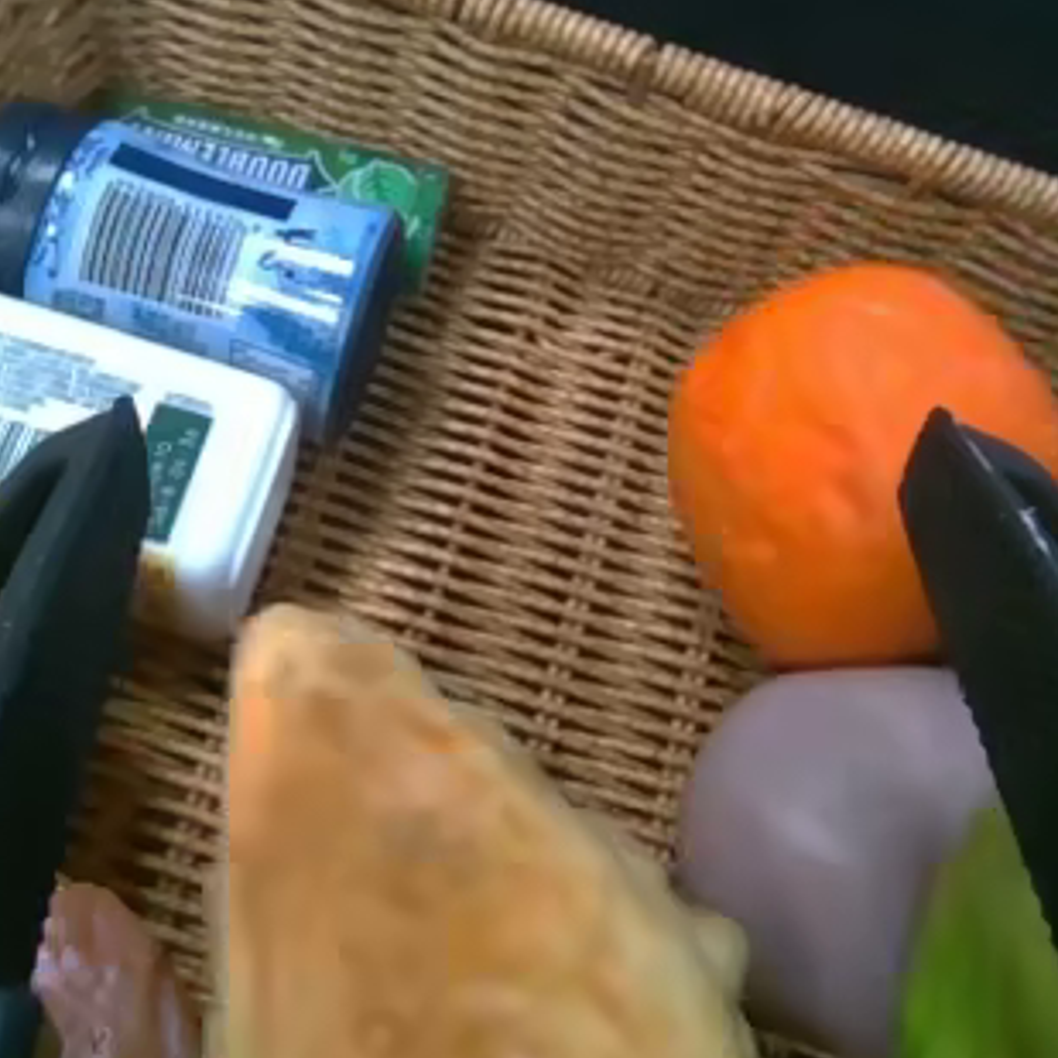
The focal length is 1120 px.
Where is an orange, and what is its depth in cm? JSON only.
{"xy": [854, 463], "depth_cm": 19.1}
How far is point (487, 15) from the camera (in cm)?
22.4
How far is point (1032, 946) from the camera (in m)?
0.13
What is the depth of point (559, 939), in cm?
15.1
